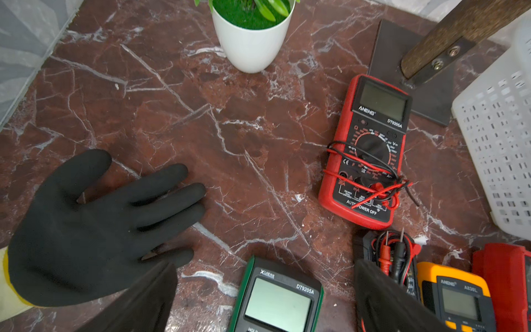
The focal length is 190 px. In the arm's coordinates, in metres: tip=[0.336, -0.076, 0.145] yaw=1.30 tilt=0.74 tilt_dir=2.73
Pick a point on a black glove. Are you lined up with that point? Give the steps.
Black glove: at (94, 230)
Spot straight below the gripper: (250, 239)
Offset right in the picture ≈ -0.152 m
Offset up in the picture ≈ 0.014 m
Picture right, in the arm's axes = (cos(yaw), sin(yaw)) = (cos(1.30), sin(1.30)) = (0.267, 0.964)
Picture up, in the arm's axes = (-sin(yaw), cos(yaw)) = (-0.964, 0.267)
Move = offset right × picture right + offset up × picture up = -0.152 × (0.267, 0.964) + 0.014 × (-0.964, 0.267) = (-0.054, -0.143) m
Target = tip + move = (0.336, -0.076) + (-0.054, -0.143) = (0.282, -0.219) m
Length of the move = √((-0.054)² + (-0.143)²) = 0.153 m
Lined up (within 0.02 m)? 0.153 ≥ 0.02, so no
